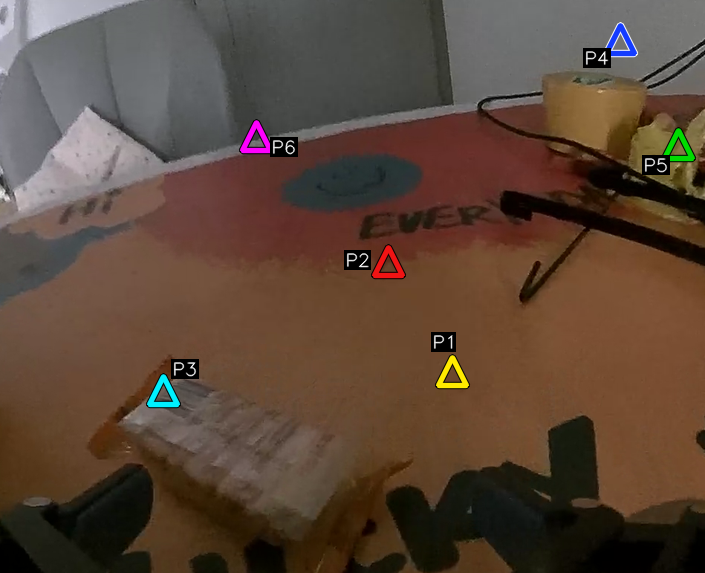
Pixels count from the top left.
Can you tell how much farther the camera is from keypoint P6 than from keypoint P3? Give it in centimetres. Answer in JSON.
{"estimate_cm": 170.5}

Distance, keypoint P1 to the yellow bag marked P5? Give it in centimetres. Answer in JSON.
{"estimate_cm": 20.5}

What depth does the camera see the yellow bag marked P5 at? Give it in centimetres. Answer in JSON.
{"estimate_cm": 27.8}

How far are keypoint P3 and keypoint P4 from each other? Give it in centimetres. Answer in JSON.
{"estimate_cm": 101.1}

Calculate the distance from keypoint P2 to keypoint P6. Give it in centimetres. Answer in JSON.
{"estimate_cm": 172.2}

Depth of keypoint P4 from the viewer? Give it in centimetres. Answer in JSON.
{"estimate_cm": 86.3}

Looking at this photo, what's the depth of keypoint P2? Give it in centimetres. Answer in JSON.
{"estimate_cm": 28.4}

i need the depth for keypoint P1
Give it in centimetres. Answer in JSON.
{"estimate_cm": 21.0}

